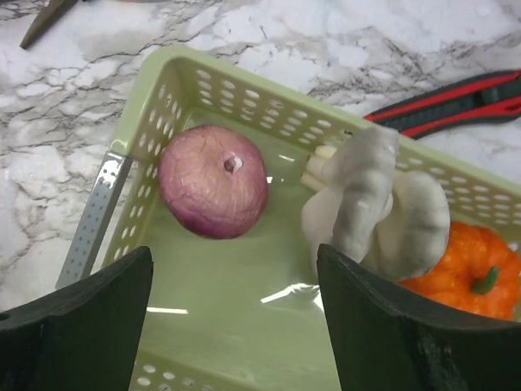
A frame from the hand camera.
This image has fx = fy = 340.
(1) Along the approach vector, what's the offset from the TCP to the orange pumpkin? Roughly is fine.
Solution: About 23 mm.
(2) Lateral offset direction of the orange pumpkin relative to the TCP: left or right?
Solution: Right.
